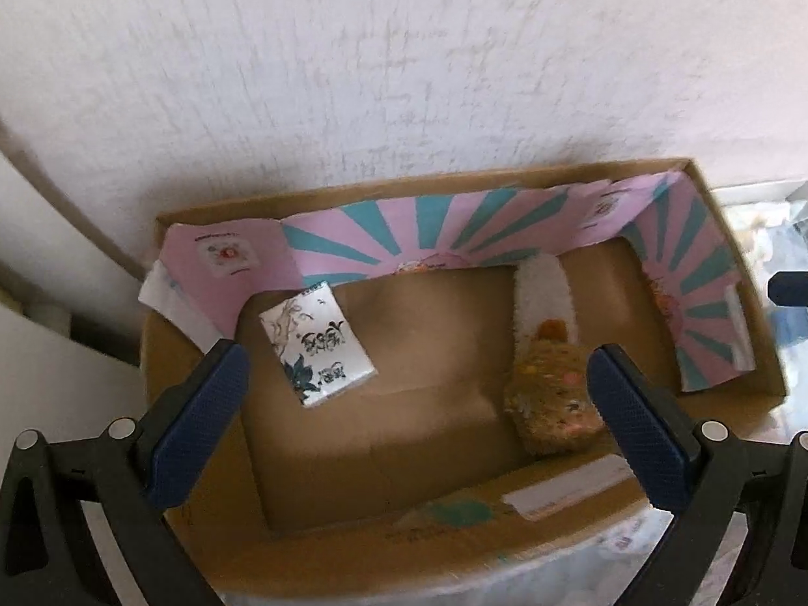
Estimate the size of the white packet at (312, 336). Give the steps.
Physical size ≈ 6.7 cm
Edges: (292, 297), (341, 392)
Size in pixels = √((341 − 292)² + (392 − 297)²) = 107 px
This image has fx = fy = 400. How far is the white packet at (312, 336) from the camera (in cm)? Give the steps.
Depth = focal length × physical size ÷ size in pixels = 400 × 6.7 ÷ 107 = 25.0 cm
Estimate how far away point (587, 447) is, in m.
0.21
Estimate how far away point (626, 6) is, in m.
0.14
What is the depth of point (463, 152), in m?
0.22
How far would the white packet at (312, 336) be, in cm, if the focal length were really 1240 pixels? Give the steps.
Depth = focal length × physical size ÷ size in pixels = 1240 × 6.7 ÷ 107 = 77.6 cm
